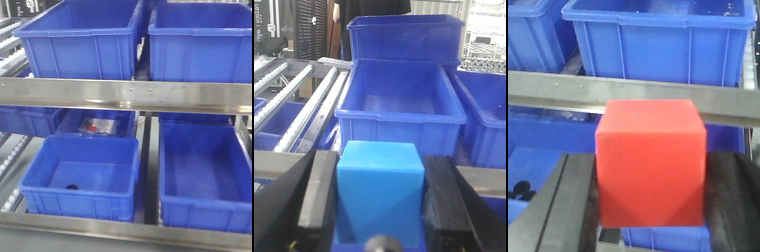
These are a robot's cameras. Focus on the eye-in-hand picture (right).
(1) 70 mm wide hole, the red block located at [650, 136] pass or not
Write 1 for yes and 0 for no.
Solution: 1
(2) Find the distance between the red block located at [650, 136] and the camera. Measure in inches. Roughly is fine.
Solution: ~4 in
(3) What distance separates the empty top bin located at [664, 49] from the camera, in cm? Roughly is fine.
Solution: ~66 cm
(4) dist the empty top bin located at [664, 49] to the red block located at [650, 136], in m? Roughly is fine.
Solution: ~0.57 m
